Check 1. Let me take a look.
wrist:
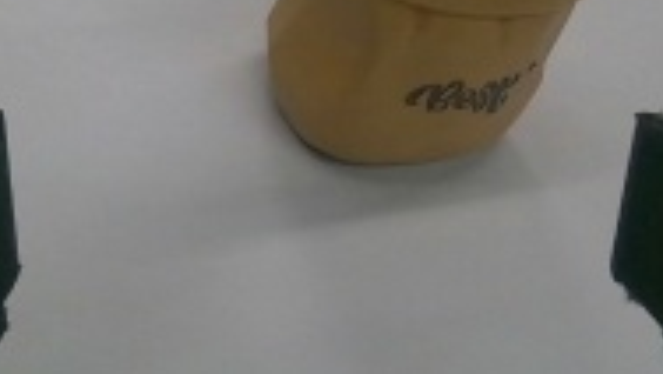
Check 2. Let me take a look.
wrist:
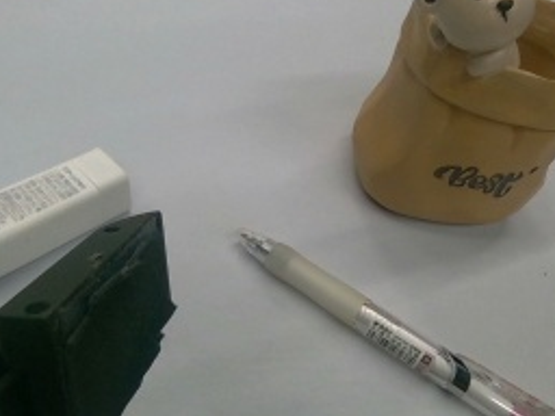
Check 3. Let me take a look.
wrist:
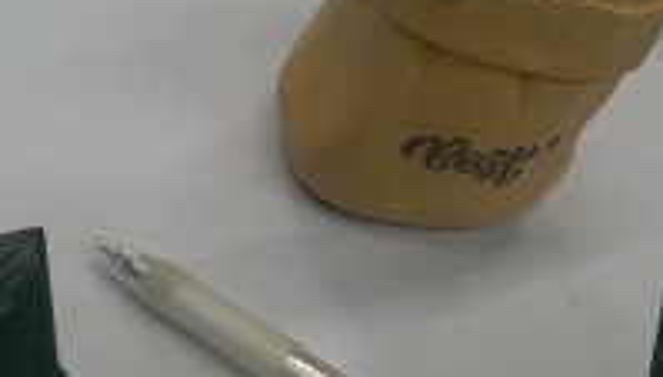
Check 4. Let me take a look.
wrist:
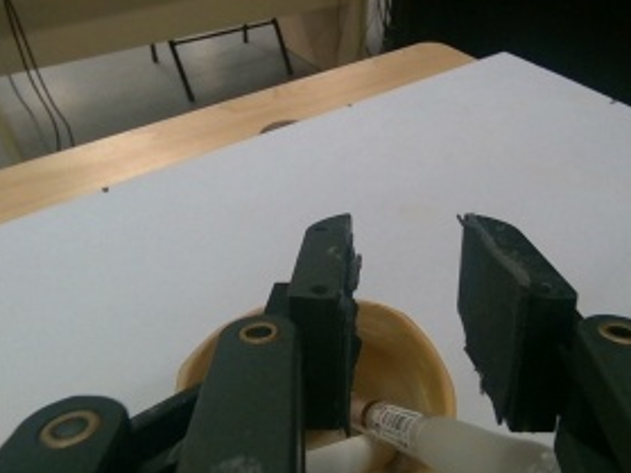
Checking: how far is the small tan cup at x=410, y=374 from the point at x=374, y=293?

0.11 metres.

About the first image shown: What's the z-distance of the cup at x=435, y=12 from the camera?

0.19 metres.

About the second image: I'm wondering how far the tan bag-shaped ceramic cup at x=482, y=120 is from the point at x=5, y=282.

0.17 metres.

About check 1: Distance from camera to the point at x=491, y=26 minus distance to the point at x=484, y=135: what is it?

-0.04 metres.

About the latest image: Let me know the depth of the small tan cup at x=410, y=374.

0.15 metres.

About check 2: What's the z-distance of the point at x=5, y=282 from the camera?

0.16 metres.

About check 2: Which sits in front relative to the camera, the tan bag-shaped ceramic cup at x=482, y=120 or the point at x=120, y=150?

The tan bag-shaped ceramic cup at x=482, y=120.

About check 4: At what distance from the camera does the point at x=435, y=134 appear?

0.38 metres.

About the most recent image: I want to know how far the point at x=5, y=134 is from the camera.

1.43 metres.

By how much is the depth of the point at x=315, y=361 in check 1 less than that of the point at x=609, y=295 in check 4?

0.06 metres.

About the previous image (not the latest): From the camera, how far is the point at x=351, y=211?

0.20 metres.

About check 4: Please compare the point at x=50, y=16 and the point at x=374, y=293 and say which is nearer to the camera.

The point at x=374, y=293.

